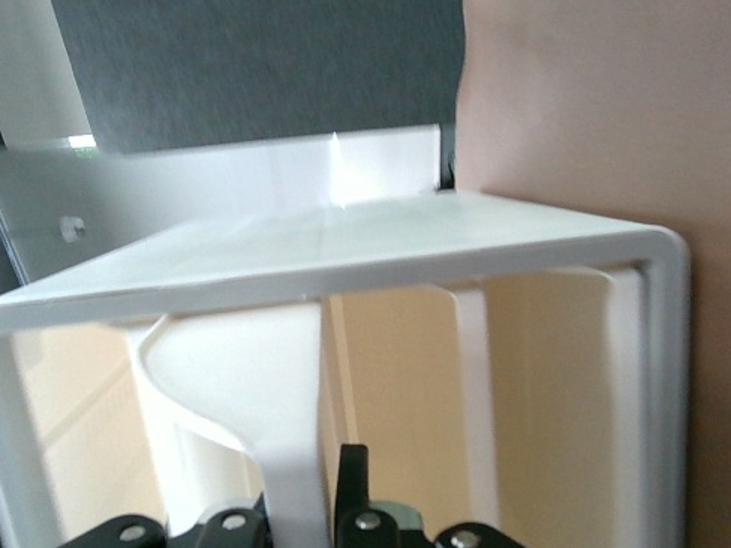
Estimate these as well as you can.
deeper of point (610, 238) and point (310, 448): Point (610, 238).
depth reading for point (406, 262): 22.7 centimeters.
viewer distance to point (528, 125): 41.6 centimeters.
farther of point (270, 283) and point (586, 62): Point (586, 62).
distance camera to point (110, 387): 33.0 centimeters.
real distance point (610, 238) to point (406, 262): 8.1 centimeters.
